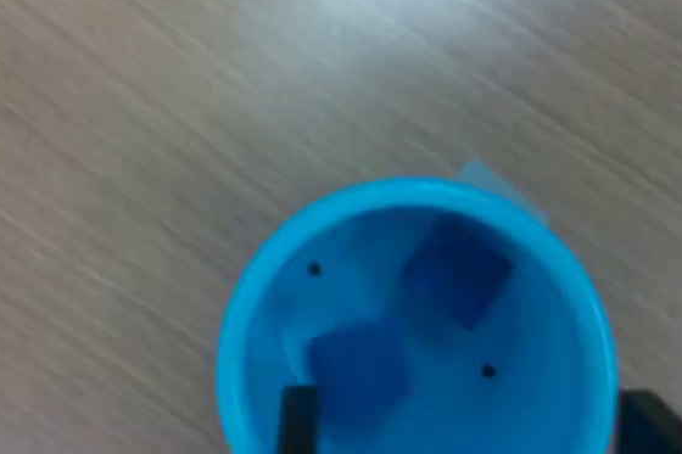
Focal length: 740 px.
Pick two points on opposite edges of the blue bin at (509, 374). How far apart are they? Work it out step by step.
Actual span ~ 9.4 cm
Edges: (225, 315), (604, 315)
Span in the image = 604 - 225 = 379 px
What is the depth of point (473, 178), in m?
0.259
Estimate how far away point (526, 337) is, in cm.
24.3
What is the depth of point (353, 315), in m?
0.257
